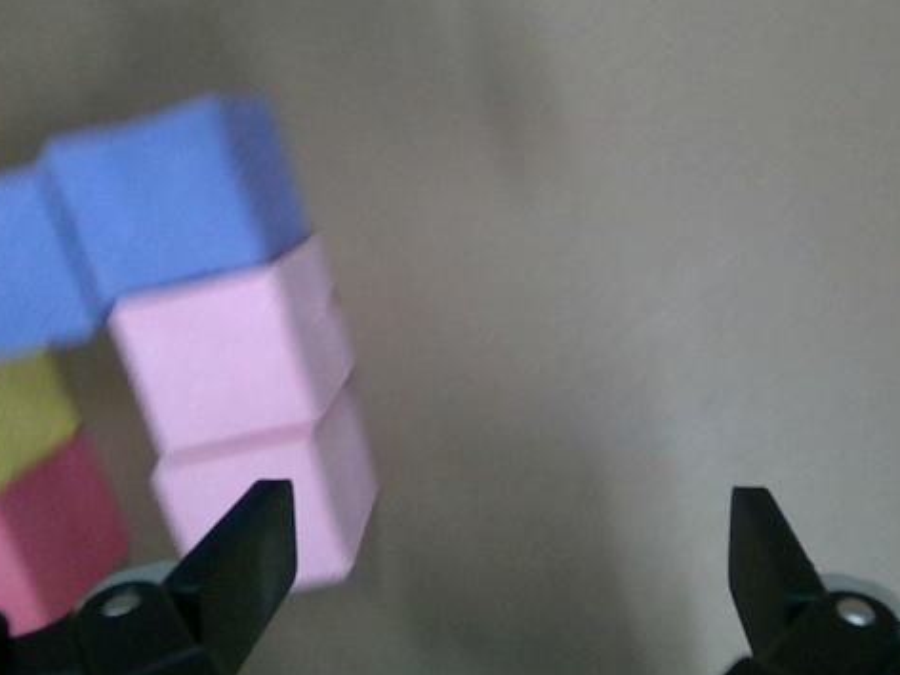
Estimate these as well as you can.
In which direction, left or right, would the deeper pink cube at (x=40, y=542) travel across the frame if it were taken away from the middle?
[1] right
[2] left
[2] left
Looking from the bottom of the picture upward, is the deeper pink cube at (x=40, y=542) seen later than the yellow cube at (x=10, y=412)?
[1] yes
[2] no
[2] no
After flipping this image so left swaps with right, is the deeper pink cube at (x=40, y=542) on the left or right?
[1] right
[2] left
[1] right
